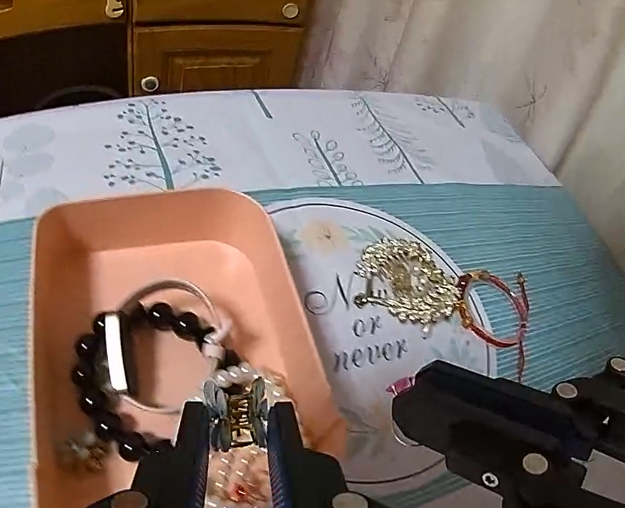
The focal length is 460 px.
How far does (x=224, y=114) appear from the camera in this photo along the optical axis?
381 mm

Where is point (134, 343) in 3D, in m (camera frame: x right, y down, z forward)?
(-0.094, 0.047, 0.226)

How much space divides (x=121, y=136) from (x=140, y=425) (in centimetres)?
23.4

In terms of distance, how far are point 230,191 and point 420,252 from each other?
0.14 m

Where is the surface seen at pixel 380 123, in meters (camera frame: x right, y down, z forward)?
(0.069, -0.127, 0.432)

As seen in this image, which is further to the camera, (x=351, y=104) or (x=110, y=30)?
(x=110, y=30)

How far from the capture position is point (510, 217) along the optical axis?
39.7cm

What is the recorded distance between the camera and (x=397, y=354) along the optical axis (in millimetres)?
272

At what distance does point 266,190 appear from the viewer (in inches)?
13.00

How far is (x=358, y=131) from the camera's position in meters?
0.41

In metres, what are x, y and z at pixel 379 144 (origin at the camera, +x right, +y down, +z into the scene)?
(0.063, -0.100, 0.408)

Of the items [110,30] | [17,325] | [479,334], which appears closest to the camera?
[17,325]

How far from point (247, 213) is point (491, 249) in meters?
0.21

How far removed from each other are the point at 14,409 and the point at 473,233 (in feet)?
1.15

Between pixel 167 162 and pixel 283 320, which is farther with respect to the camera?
pixel 167 162

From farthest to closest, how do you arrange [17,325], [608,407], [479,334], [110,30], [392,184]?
[110,30]
[392,184]
[479,334]
[17,325]
[608,407]

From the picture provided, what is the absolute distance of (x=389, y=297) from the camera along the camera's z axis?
29.6 cm

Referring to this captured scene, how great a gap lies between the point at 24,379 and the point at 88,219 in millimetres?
97

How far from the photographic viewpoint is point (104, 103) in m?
0.36

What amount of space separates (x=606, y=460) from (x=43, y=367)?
1.225 ft

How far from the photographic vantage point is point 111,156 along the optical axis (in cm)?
31.6

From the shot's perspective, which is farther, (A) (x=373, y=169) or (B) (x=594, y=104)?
(B) (x=594, y=104)

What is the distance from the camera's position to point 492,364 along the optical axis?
0.941 feet
